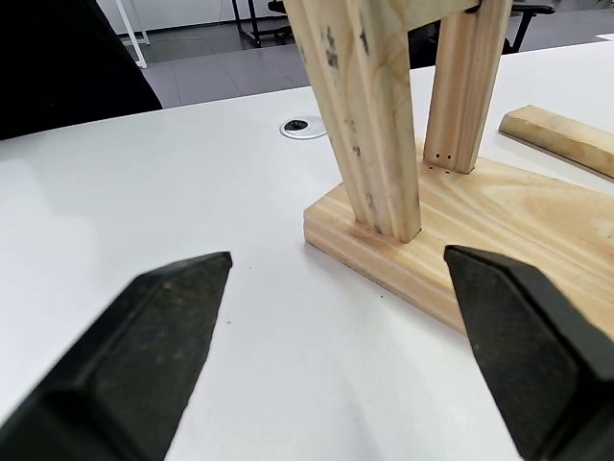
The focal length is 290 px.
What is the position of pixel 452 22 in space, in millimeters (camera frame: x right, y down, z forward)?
(77, -130, 169)

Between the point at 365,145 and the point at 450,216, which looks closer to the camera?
the point at 365,145

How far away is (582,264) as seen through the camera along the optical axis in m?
0.158

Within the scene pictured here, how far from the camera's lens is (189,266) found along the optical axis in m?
0.075

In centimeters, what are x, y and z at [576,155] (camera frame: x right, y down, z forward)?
(23.7, -8.4, 26.8)

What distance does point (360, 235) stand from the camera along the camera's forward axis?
0.587 ft

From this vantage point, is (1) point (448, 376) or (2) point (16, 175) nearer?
(1) point (448, 376)

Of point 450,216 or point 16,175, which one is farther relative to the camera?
point 16,175

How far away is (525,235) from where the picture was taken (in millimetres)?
174

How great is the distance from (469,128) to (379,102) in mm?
121

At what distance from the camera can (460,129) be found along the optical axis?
20.4 centimetres

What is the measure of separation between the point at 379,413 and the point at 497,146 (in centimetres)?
28.9

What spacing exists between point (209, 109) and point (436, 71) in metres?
0.308

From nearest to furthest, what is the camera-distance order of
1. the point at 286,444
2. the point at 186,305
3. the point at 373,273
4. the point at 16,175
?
the point at 186,305, the point at 286,444, the point at 373,273, the point at 16,175

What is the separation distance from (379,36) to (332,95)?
3.2 centimetres

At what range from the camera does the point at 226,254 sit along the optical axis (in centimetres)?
9.6

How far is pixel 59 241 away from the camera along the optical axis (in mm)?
230

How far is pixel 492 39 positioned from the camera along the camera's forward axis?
6.53 inches

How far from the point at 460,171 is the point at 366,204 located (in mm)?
103

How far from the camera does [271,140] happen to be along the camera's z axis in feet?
1.087

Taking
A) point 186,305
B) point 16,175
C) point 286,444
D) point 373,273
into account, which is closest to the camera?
point 186,305

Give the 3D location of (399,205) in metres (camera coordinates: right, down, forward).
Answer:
(0.041, -0.021, 0.150)

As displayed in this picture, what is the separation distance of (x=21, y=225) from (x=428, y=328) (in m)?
0.332
